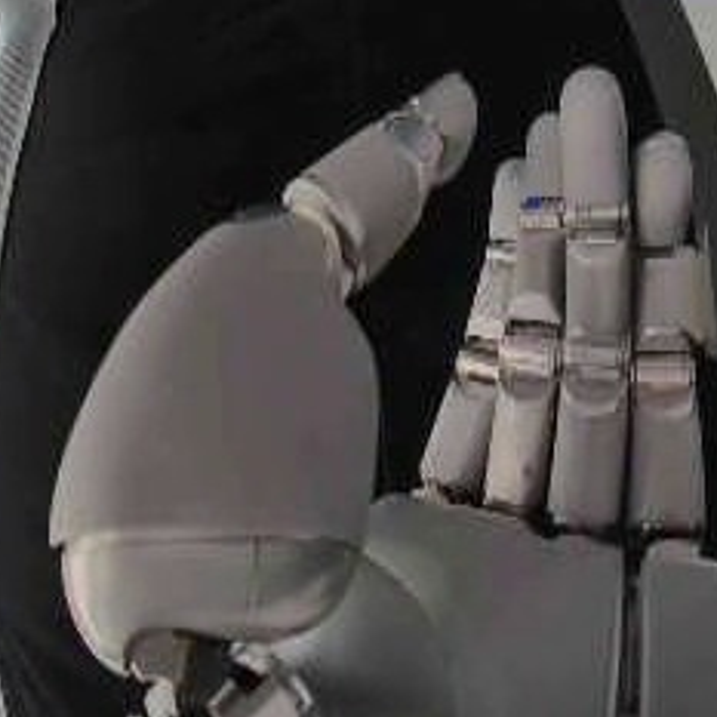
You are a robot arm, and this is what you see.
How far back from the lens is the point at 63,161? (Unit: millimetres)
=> roughly 1094 mm
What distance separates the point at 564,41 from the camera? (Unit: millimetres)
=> roughly 577 mm
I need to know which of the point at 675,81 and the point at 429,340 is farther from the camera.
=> the point at 429,340
